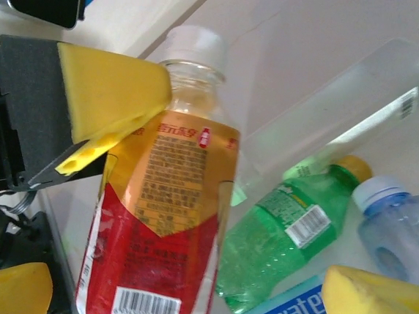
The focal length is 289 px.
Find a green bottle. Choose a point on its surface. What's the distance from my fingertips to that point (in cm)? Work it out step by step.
Where the fingertips would meet: at (187, 278), depth ≈ 9.4 cm
Green bottle: at (280, 234), depth ≈ 20.7 cm
Ahead = object depth - fingertip depth = 20.7 - 9.4 = 11.3 cm
Right of the fingertips ≈ 6.9 cm
Down from the fingertips ≈ 0.9 cm
Straight-line distance = √(ahead² + right² + down²) = √(11.3² + 6.9² + 0.9²) = 13.3 cm
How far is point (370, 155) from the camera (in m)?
0.26
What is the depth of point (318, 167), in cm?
24.5
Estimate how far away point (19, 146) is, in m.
0.13
